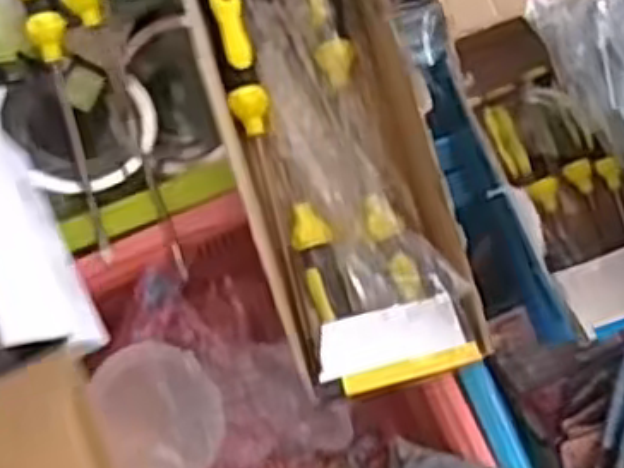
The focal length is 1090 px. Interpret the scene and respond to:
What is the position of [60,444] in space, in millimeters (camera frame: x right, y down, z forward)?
(-96, 81, 420)

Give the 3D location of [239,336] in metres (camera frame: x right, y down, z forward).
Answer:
(-0.047, 0.067, 0.712)

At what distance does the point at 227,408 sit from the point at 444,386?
0.143 m

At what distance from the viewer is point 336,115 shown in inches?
28.19

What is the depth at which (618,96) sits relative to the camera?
583mm

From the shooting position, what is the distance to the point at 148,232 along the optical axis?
2.349 feet

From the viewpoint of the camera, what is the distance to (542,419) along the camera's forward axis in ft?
2.529

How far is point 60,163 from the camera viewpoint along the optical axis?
739 millimetres

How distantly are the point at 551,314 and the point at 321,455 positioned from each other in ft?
0.727

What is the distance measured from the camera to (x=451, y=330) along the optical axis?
0.639 m

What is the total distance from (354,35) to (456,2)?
9.7cm

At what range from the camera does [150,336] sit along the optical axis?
721 millimetres

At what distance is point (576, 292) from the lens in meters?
0.643

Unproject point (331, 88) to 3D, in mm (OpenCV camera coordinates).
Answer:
(13, -96, 719)

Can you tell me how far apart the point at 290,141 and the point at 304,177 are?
0.025m

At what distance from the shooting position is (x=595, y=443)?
27.47 inches

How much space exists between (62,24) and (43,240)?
0.932ft

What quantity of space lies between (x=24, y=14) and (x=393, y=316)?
317 mm
